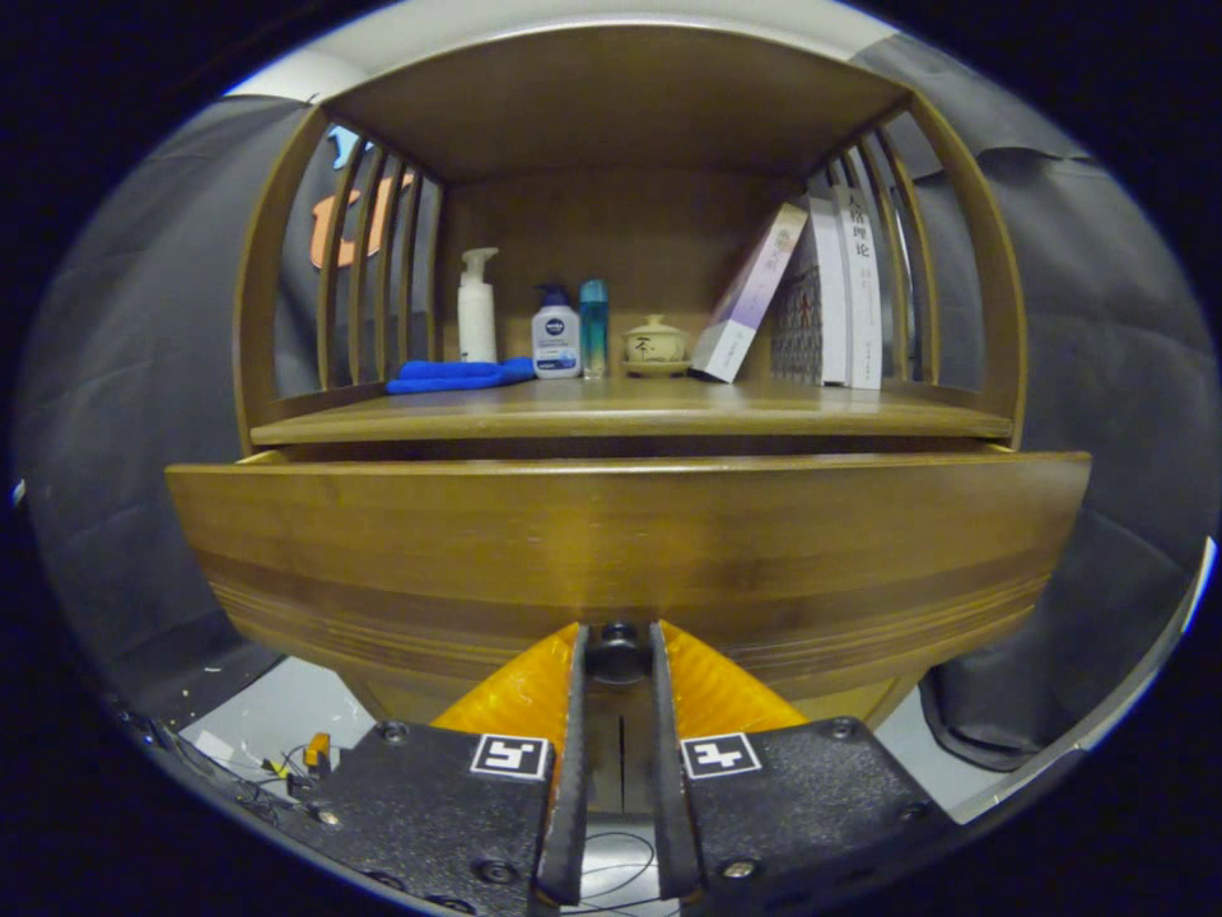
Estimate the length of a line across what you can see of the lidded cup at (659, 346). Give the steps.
Actual span ≈ 7.5 cm
Opposite edges: (623, 344), (688, 348)
Span in the image = √((688 − 623)² + (348 − 344)²) = 65 px
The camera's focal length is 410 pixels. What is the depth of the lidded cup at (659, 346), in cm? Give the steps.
Depth = focal length × actual span ÷ span in the image = 410 × 7.5 ÷ 65 = 47.3 cm
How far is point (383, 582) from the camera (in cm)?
15.6
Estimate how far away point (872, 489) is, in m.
0.136
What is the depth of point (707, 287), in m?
0.486
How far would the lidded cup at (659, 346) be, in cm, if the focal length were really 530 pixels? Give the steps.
Depth = focal length × actual span ÷ span in the image = 530 × 7.5 ÷ 65 = 61.2 cm
